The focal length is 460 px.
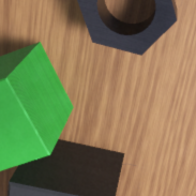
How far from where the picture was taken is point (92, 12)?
8.00 inches

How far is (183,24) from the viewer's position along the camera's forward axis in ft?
0.718

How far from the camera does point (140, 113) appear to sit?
24.1 centimetres

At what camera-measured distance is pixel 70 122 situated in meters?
0.250

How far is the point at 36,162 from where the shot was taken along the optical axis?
23.0 cm

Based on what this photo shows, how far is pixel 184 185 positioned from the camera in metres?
0.254

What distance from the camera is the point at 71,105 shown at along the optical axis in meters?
0.243

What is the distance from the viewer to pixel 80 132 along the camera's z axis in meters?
0.251
